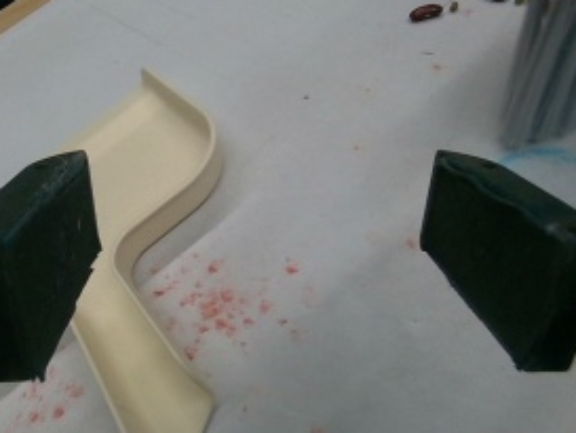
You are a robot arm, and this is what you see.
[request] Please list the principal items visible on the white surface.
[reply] Cream scoop, reddish crumbs, dark red bean, greyish upright object
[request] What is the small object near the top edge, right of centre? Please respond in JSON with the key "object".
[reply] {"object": "dark red bean"}
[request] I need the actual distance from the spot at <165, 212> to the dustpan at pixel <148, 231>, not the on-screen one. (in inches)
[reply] Around 0.4 in
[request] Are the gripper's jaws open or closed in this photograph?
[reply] The gripper's jaws are open.
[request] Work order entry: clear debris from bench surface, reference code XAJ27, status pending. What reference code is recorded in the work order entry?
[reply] The recorded reference code is XAJ27.
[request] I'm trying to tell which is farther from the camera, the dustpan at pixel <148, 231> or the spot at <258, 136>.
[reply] The spot at <258, 136>
